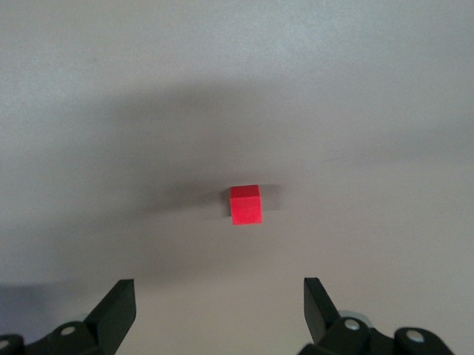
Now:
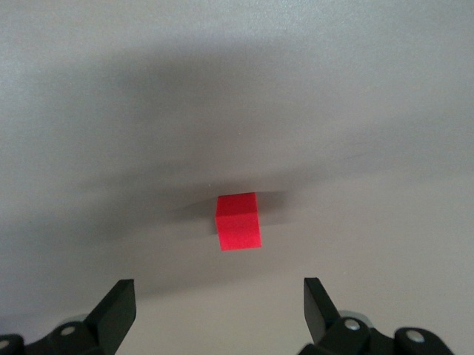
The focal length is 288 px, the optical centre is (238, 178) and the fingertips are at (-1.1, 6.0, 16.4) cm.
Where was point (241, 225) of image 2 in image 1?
[248, 204]
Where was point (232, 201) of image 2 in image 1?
[241, 189]
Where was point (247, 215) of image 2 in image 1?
[253, 198]
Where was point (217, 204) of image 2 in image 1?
[230, 191]
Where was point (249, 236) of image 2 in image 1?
[254, 213]
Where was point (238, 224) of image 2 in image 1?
[245, 204]
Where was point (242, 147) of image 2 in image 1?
[249, 150]
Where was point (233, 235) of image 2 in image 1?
[242, 212]
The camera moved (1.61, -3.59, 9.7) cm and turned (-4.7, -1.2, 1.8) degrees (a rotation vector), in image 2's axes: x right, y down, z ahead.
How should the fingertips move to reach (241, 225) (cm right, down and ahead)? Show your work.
In image 1: (248, 204)
Lens distortion: small
With the camera's turn undone = (248, 204) rotated by (4.7, 1.2, -1.8) degrees = (254, 180)
Disparity in y = 180 - 225 = -45 px
Pixels from centre = 180 - 178 = 2 px
Depth = (focal length * move down - pixels from centre * move ahead) / disparity = (288 * (-3.59) - 2 * 9.7) / (-45) = (-1033.92 - 19.4) / (-45) = -1053.32 / (-45) = 23.4 cm
Right of the camera = (x - centre x) * depth / focal length = (241 - 238) * 23.4 / 288 = 0.2 cm
Down from the camera = (y - centre y) * depth / focal length = (225 - 178) * 23.4 / 288 = 3.8 cm
Offset = (right, down, depth) - fingertips = (0.2, 3.8, 23.4) - (-1.1, 6.0, 16.4) = (1.3, -2.2, 7.0) cm
If I closed now, would that point be between the fingertips? no
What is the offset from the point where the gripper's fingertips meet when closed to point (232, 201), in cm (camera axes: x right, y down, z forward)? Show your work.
In image 1: (241, 189)
Lens distortion: small
With the camera's turn undone = (241, 189) rotated by (4.7, 1.2, -1.8) degrees = (247, 165)
Disparity in y = 165 - 201 = -36 px
Pixels from centre = 165 - 178 = -13 px
Depth = (focal length * move down - pixels from centre * move ahead) / disparity = (288 * (-3.59) - (-13) * 9.7) / (-36) = (-1033.92 - (-126.1)) / (-36) = -907.82 / (-36) = 25.2 cm
Right of the camera = (x - centre x) * depth / focal length = (232 - 238) * 25.2 / 288 = -0.5 cm
Down from the camera = (y - centre y) * depth / focal length = (201 - 178) * 25.2 / 288 = 2.0 cm
Offset = (right, down, depth) - fingertips = (-0.5, 2.0, 25.2) - (-1.1, 6.0, 16.4) = (0.6, -4.0, 8.8) cm
If I closed now, would that point be between the fingertips? no
